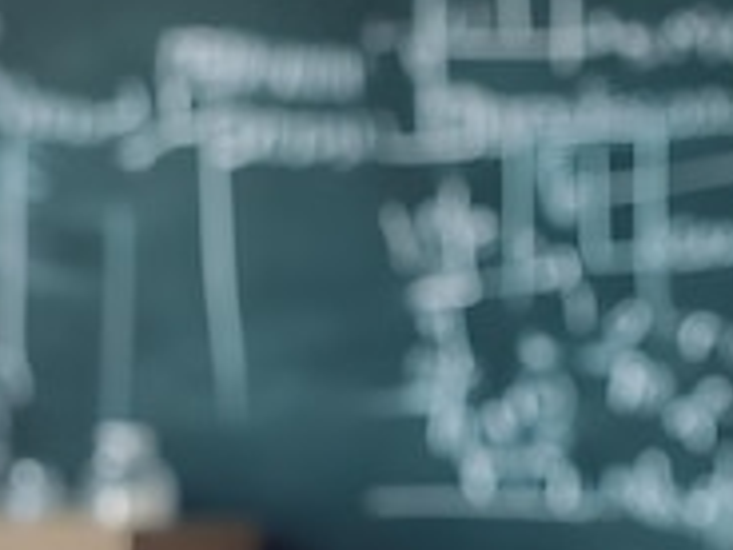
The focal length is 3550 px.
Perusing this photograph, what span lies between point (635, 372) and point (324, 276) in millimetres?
337

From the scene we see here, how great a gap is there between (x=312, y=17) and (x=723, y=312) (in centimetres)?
53

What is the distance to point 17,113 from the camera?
3754 mm

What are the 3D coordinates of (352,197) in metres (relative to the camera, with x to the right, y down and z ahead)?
(-0.01, -0.08, 3.70)

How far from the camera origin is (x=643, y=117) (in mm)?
3666

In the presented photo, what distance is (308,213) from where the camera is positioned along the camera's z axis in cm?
370

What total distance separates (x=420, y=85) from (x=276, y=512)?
1.53 ft

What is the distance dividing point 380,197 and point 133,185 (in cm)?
26

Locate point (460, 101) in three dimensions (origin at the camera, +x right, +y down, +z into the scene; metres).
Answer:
(0.10, -0.18, 3.69)

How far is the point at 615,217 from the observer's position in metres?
3.66

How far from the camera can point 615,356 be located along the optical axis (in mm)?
3657

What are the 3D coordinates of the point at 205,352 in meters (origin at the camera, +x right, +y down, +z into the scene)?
(-0.17, 0.08, 3.71)

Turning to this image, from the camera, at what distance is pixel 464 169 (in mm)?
3687

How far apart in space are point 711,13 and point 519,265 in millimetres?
325

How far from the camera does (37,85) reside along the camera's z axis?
3753 millimetres

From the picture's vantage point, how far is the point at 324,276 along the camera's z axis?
12.1 feet

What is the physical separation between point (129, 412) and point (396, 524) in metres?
0.30

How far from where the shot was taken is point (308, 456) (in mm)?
3698
